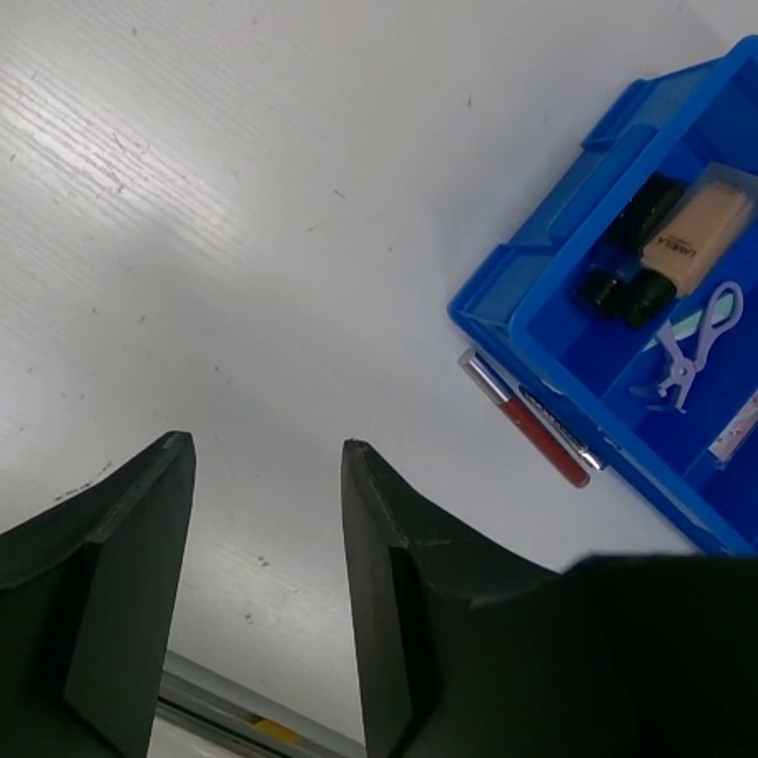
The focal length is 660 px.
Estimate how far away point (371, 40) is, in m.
0.366
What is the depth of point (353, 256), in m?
0.391
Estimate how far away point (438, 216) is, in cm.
39.6
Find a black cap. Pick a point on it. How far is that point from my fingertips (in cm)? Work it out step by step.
Where the fingertips would meet: at (262, 450), depth: about 14.9 cm
Black cap: at (649, 291), depth: about 36.2 cm
Forward = object depth - fingertip depth = 36.2 - 14.9 = 21.3 cm
Right of the fingertips: about 20.7 cm
Down from the fingertips: about -6.4 cm
Straight-line distance = sqrt(forward^2 + right^2 + down^2) = sqrt(21.3^2 + 20.7^2 + (-6.4)^2) = 30.4 cm
